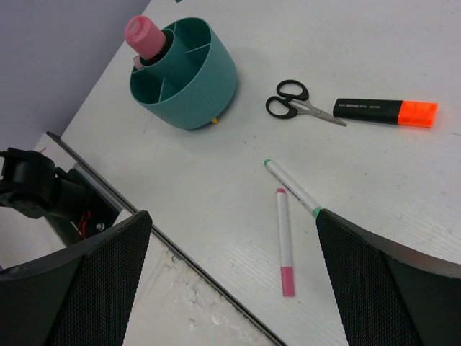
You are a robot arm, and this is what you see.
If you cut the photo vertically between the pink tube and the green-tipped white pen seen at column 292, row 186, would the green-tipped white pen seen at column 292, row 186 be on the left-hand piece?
no
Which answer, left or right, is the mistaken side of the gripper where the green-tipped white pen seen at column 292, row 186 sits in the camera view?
left
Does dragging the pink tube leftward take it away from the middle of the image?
yes
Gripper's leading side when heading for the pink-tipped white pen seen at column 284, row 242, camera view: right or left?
right
